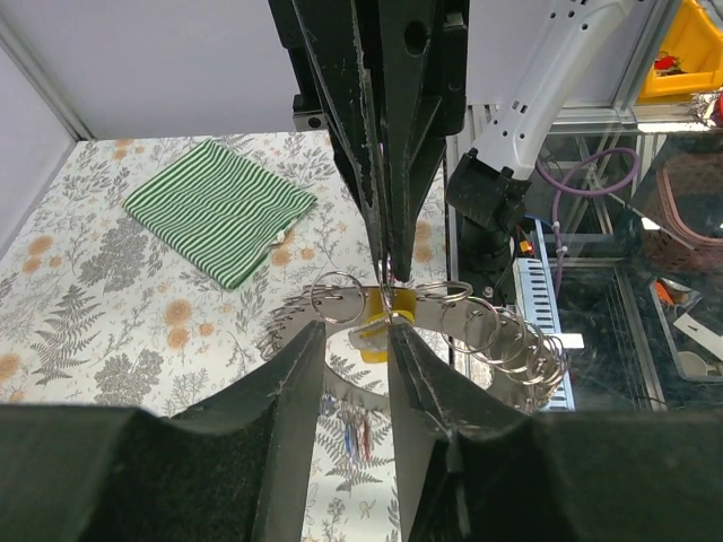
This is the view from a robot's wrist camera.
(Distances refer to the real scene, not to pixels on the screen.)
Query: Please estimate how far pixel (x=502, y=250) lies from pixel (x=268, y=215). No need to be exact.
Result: approx 0.35 meters
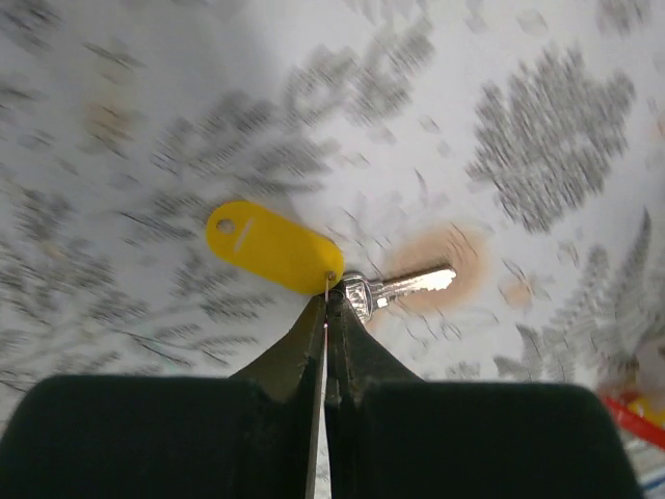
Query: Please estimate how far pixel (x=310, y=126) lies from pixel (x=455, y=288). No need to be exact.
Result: approx 0.09 meters
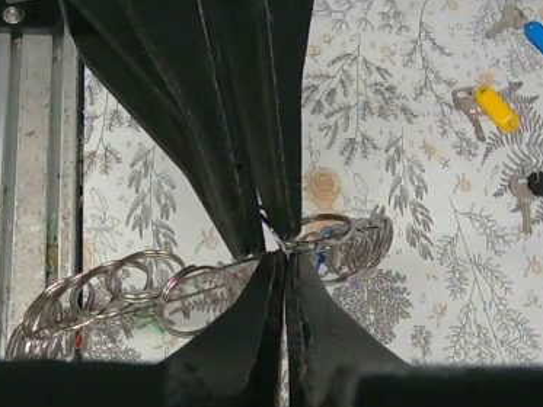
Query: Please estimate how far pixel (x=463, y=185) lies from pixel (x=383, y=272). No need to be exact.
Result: approx 0.11 meters
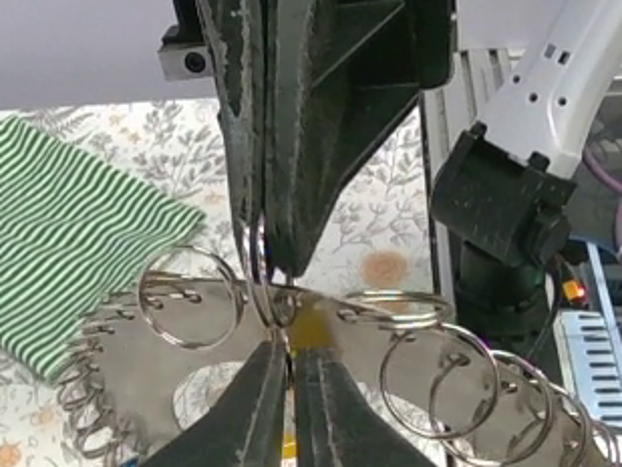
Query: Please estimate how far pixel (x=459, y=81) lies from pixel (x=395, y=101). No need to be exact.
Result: approx 0.64 meters
